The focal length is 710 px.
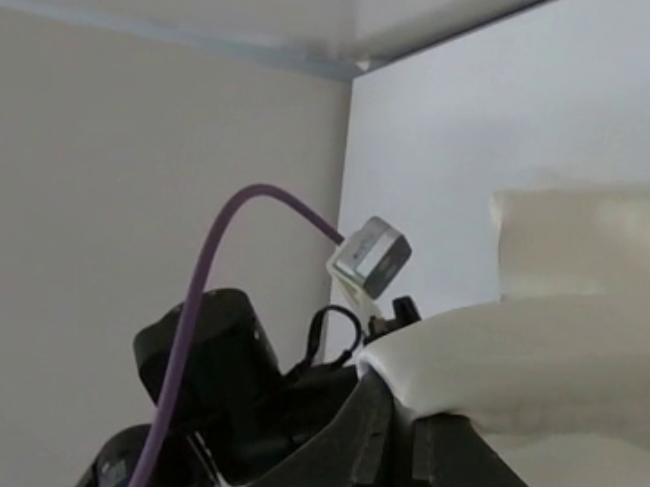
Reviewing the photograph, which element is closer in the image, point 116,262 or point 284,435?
point 284,435

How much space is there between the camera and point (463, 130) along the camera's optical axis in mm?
632

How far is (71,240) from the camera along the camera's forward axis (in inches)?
32.07

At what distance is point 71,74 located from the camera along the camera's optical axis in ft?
2.638

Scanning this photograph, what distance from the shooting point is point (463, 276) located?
0.604m

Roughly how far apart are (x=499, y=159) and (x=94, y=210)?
463mm

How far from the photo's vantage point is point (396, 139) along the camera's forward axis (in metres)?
0.761

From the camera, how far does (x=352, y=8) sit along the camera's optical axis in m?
0.657

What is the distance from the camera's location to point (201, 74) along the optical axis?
847mm

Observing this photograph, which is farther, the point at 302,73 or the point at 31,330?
the point at 302,73

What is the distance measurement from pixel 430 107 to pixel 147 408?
0.473m

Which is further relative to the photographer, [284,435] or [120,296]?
[120,296]

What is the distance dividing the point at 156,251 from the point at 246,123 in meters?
0.182

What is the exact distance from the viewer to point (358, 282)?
0.437 meters

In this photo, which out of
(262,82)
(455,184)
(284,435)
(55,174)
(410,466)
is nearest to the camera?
(410,466)

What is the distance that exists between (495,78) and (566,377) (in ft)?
1.629

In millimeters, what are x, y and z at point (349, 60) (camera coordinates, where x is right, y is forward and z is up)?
(32, 884, 222)

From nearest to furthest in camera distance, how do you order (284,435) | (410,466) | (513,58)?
(410,466) → (284,435) → (513,58)

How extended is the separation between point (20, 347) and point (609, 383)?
77.1cm

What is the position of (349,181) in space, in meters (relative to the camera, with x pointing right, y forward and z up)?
(0.032, 0.873, 0.075)

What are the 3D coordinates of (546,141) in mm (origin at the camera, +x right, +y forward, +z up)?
(164, 514, 76)

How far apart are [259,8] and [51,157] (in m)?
0.280

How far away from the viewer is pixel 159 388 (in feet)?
1.309
